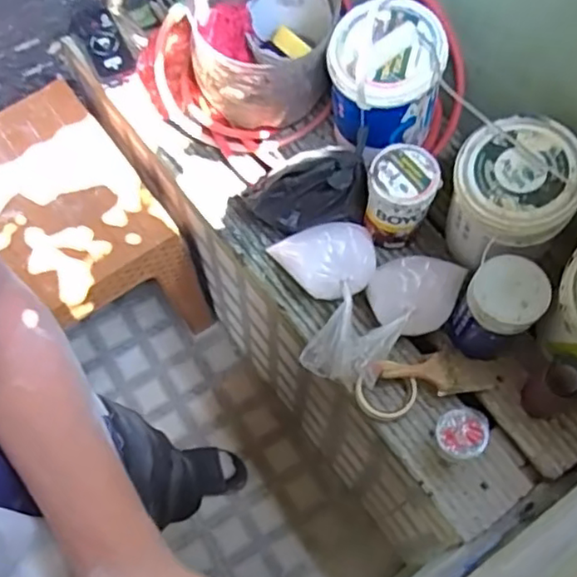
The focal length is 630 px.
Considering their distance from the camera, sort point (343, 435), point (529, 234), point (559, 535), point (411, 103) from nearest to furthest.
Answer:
1. point (559, 535)
2. point (529, 234)
3. point (411, 103)
4. point (343, 435)

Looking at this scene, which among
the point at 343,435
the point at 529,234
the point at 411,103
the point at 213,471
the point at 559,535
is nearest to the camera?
the point at 559,535

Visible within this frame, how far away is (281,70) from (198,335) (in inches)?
30.41

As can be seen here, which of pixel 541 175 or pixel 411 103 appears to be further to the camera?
pixel 411 103

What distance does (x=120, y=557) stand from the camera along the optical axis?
1.174 feet

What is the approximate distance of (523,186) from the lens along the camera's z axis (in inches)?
36.73

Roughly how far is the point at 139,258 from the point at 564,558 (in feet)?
2.861

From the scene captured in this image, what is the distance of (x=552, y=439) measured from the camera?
38.32 inches

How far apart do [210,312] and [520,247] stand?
0.830 metres

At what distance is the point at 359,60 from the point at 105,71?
504mm

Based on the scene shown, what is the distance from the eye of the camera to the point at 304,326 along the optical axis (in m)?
1.067

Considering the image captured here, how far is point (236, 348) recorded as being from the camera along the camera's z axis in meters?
1.608

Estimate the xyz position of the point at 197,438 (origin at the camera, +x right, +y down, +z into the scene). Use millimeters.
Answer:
(-226, 375, 1516)

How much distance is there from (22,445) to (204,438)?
115.1cm

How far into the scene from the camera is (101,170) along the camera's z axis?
1267mm

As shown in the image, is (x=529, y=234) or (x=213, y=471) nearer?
(x=529, y=234)

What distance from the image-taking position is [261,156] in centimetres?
118.9

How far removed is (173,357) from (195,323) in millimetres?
111

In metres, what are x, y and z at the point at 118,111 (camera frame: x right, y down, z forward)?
(-0.324, -0.328, 1.243)

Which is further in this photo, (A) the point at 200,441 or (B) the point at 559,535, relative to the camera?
(A) the point at 200,441

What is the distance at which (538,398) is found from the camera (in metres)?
0.998

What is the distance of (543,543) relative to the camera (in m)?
0.670

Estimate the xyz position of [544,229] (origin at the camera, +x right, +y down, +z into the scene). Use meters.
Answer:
(0.356, -0.077, 0.905)
